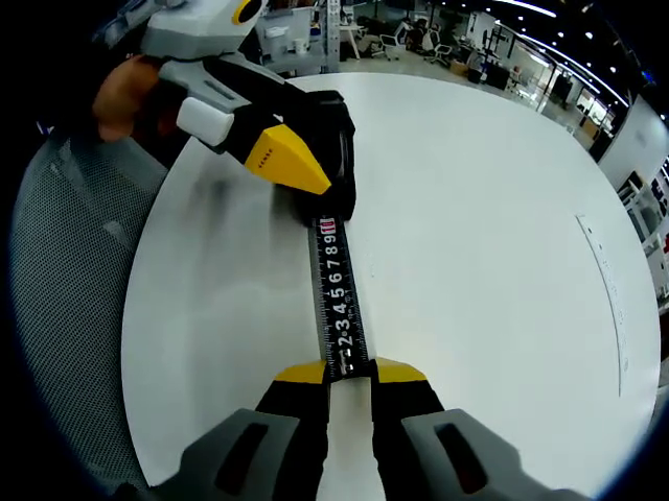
Question: Which is further into the scene, the point at [228, 380] or the point at [159, 301]?
Answer: point at [159, 301]

Question: Give me the depth of the point at [446, 198]. I need it in millimeters. Leave out the unit.
Answer: 186

Question: How far from the camera would you say the blade at [337, 299] is, in millimeters? Leave out the unit.
Answer: 129

Question: Which is farther away in this picture, the point at [214, 406] or the point at [474, 108]?
Answer: point at [474, 108]

Question: What is the depth value of the point at [477, 278], in millimeters? Leave out the unit.
Answer: 150

Question: Range to the point at [505, 304], in millimeters? Leave out the unit.
Answer: 138

